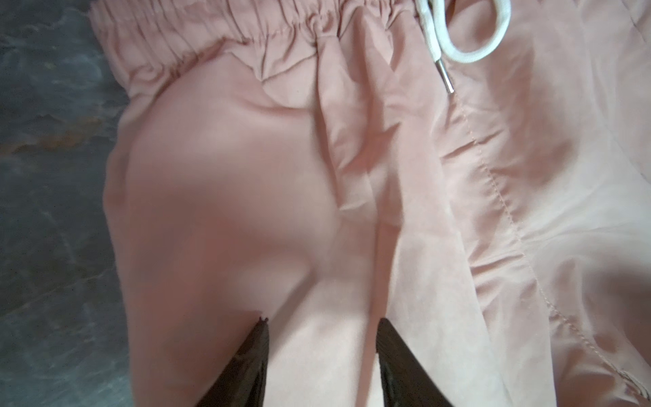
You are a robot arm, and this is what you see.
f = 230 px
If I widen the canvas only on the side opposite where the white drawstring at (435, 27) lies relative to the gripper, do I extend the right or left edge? left
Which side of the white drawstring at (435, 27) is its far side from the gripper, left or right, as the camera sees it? right
